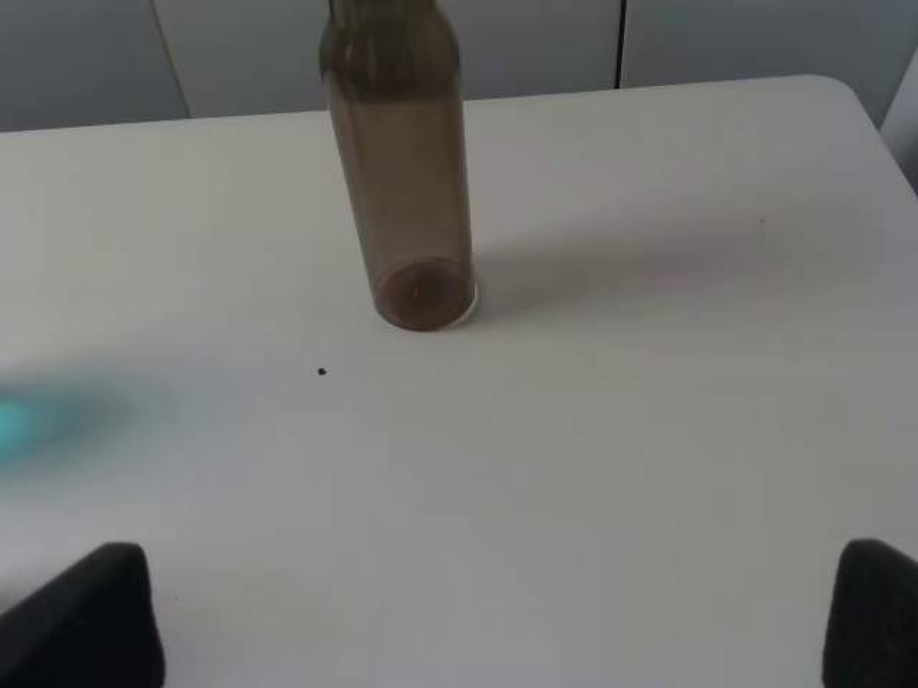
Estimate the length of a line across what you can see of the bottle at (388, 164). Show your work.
Physical size ≈ 6.0 cm
Edge pixels: (343, 168), (465, 159)
Size in pixels = √((465 - 343)² + (168 - 159)²) = 122 px
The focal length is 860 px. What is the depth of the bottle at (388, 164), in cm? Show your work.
Depth = focal length · physical size / size in pixels = 860 · 6.0 / 122 = 42.3 cm
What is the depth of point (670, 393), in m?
0.449
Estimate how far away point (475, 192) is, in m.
0.576
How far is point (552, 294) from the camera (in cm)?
50.4
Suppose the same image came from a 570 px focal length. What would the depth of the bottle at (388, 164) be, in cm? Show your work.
Depth = focal length · physical size / size in pixels = 570 · 6.0 / 122 = 28.0 cm
